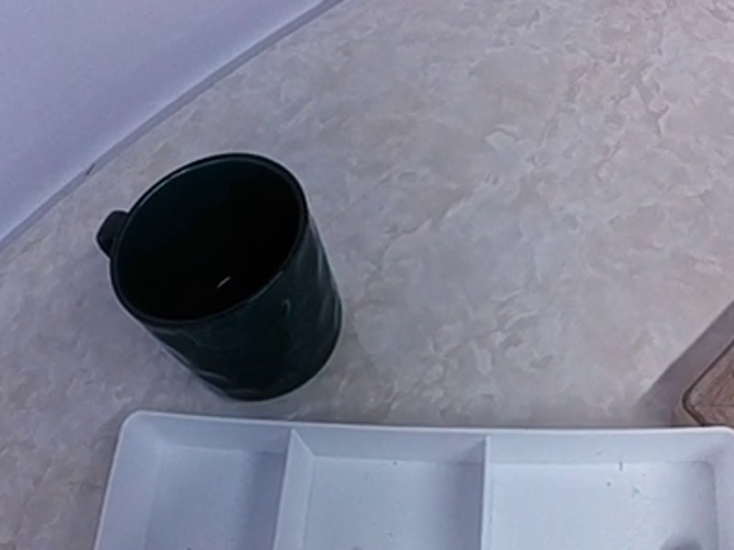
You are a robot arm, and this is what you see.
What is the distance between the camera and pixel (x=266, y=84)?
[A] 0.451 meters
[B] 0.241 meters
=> A
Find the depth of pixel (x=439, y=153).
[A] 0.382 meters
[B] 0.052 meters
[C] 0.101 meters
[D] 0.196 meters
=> A
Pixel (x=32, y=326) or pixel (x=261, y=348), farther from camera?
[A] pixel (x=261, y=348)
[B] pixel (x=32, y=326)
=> B
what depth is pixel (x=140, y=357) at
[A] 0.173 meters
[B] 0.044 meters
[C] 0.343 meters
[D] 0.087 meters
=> C
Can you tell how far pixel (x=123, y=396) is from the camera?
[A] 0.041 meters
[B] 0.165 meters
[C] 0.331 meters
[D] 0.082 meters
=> C
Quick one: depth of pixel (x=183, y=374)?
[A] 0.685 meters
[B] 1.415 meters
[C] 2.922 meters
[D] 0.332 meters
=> D
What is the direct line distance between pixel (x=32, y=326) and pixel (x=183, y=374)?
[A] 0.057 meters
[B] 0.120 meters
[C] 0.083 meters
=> B
